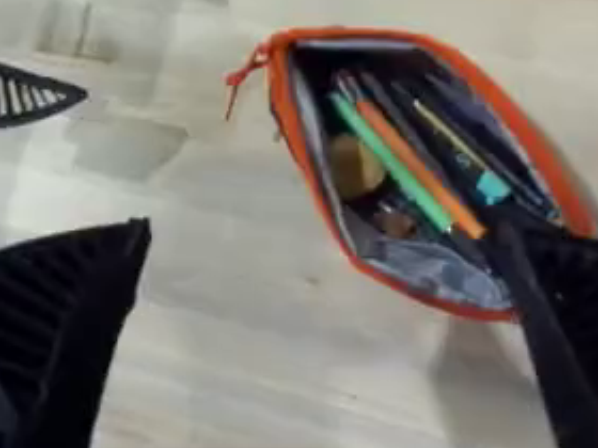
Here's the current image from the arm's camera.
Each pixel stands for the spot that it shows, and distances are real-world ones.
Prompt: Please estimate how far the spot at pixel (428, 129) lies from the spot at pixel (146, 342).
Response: Straight line: 24.1 cm.

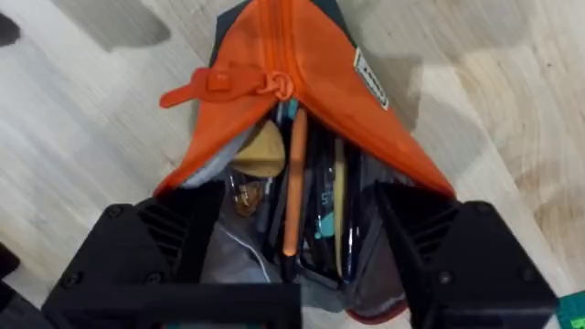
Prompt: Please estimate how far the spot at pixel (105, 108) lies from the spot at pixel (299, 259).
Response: Straight line: 18.9 cm.

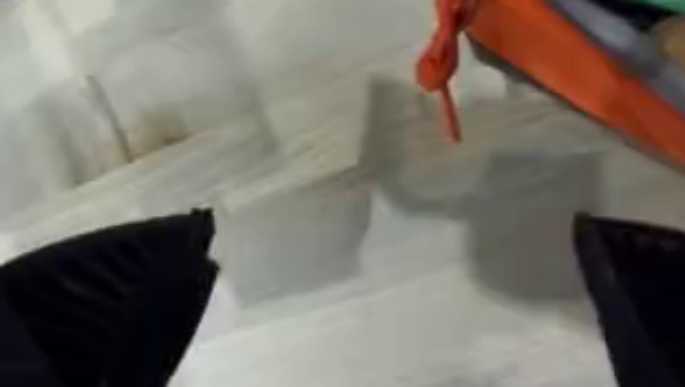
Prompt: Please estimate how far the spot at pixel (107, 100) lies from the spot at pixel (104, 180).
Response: Straight line: 3.9 cm.

